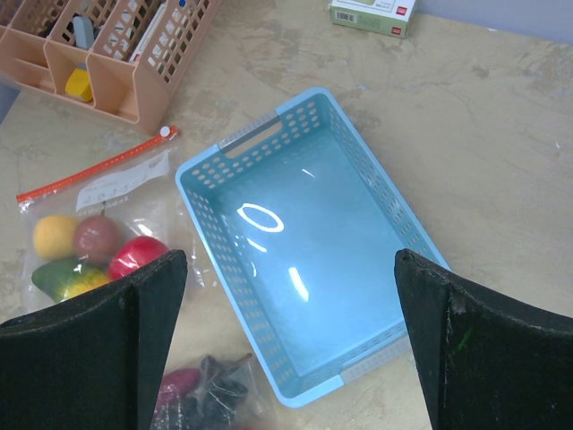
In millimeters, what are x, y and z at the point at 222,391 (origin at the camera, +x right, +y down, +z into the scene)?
(-85, 206, 421)

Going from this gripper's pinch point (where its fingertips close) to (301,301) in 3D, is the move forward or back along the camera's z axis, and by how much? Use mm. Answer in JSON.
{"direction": "forward", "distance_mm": 289}

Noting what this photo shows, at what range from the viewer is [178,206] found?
498 mm

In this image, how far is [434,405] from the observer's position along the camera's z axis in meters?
0.11

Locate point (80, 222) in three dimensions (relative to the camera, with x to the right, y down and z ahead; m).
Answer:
(-0.291, 0.004, 0.477)

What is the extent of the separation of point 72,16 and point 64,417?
2.071ft

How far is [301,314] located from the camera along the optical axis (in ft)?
1.43

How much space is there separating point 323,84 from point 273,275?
28.1 centimetres

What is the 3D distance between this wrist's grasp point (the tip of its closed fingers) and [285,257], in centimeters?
30.8

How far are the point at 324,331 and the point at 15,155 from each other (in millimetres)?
575

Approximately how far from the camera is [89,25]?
528mm

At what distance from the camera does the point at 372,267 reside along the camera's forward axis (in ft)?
1.42

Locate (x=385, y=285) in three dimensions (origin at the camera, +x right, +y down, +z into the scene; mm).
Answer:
(112, 79, 426)

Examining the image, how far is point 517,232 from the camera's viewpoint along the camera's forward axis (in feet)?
1.36

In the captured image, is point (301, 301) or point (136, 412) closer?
point (136, 412)

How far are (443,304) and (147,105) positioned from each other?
510 millimetres

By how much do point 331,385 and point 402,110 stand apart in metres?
0.36

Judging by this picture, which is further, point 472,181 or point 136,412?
point 472,181

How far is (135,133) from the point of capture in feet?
1.79

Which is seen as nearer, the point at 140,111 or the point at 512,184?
the point at 512,184

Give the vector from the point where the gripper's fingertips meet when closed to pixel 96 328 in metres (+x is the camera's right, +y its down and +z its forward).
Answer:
(-0.045, 0.010, -0.068)

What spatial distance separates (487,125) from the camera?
45.2 cm

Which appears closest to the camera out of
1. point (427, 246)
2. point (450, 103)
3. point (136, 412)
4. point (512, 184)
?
point (136, 412)

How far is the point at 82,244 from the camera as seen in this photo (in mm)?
458

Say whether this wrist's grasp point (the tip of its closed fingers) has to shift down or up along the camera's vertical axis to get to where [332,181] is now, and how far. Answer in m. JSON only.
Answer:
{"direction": "up", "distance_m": 0.067}

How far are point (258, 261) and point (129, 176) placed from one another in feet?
0.74

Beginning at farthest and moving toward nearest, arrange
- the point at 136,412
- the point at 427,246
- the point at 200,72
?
the point at 200,72 > the point at 427,246 > the point at 136,412
